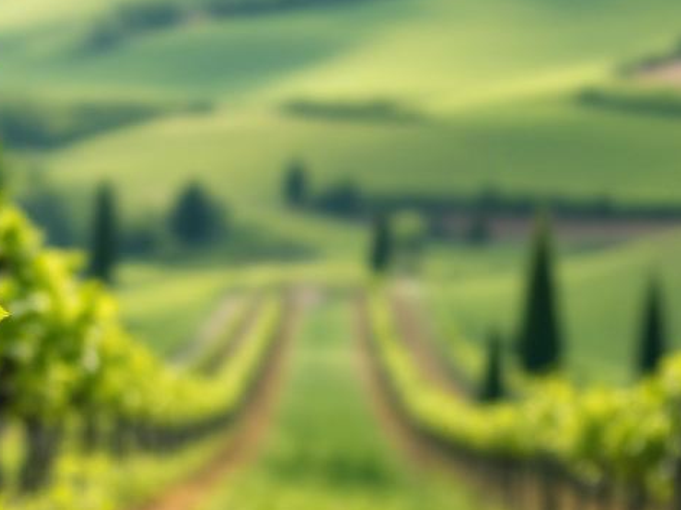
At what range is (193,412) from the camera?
1662 inches

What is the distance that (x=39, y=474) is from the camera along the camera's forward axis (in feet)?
63.8

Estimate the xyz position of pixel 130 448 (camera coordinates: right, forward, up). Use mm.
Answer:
(-7539, 41575, -6979)

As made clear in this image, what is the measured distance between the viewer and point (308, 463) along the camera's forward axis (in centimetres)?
4434

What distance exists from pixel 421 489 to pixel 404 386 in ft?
64.0

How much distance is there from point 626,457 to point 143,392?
40.1ft

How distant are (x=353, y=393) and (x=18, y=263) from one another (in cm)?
5447

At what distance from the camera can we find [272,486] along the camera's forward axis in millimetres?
32252

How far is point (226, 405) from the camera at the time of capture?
175 ft

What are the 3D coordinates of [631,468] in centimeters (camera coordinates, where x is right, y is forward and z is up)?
(615, 2579, -459)

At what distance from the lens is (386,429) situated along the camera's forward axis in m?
59.8

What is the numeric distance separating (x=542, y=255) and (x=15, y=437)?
95.7ft

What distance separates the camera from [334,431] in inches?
2212

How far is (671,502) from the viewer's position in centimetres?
3611

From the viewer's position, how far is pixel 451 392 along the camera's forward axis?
6610 cm

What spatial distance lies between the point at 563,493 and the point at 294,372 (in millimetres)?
24937

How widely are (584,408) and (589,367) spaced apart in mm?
50790

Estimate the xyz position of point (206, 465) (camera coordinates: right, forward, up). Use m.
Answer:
(-4.85, 41.87, -7.62)
